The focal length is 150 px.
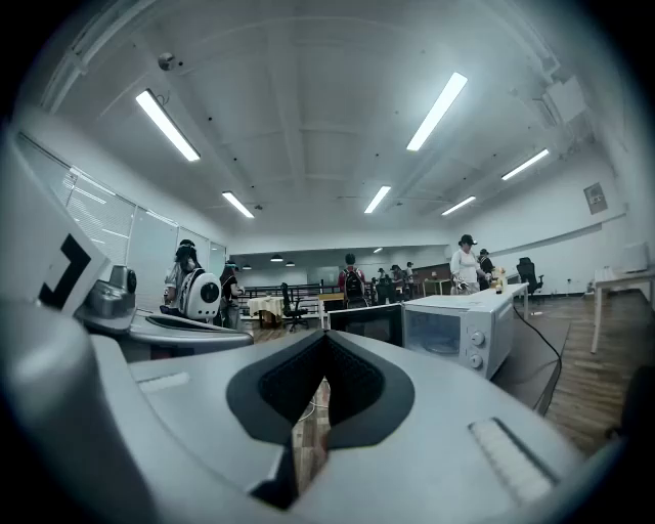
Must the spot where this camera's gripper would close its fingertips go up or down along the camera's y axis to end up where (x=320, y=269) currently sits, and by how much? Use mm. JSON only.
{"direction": "down", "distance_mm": 367}

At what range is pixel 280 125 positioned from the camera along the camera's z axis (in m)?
2.169

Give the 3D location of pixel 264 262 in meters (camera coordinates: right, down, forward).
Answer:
(-2.259, 0.178, 5.248)

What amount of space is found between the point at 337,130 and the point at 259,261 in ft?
15.106

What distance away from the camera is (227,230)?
480.6 centimetres

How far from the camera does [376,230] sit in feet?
16.889

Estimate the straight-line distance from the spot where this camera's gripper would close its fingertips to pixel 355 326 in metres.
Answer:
0.641

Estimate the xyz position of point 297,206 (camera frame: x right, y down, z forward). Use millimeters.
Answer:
(-1066, -1758, 5108)

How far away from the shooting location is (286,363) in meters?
0.068

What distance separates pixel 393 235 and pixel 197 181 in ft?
20.185

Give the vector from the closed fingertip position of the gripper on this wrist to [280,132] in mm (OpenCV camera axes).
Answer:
(-866, -2353, 2225)

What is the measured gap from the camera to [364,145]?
277.8 centimetres

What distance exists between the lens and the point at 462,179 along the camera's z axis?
3267 millimetres

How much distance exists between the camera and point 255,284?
5.125 metres

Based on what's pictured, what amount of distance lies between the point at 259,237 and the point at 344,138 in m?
3.856

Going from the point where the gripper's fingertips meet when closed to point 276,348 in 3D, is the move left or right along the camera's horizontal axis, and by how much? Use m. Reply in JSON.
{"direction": "left", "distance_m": 0.022}

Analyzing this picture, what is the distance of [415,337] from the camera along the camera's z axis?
70.7 cm

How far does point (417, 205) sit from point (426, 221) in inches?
30.63

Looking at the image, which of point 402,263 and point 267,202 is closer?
point 267,202

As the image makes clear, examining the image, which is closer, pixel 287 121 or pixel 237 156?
pixel 287 121

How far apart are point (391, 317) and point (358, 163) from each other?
3661mm

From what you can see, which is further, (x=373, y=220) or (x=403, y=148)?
(x=373, y=220)

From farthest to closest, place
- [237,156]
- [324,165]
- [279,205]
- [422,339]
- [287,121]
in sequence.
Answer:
1. [279,205]
2. [324,165]
3. [237,156]
4. [287,121]
5. [422,339]

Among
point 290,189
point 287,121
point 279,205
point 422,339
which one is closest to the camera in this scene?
point 422,339

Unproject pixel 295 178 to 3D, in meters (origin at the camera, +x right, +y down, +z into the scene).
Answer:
(-0.847, -2.016, 3.666)

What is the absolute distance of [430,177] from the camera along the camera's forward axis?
340.6cm

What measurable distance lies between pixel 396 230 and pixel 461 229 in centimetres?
249.0
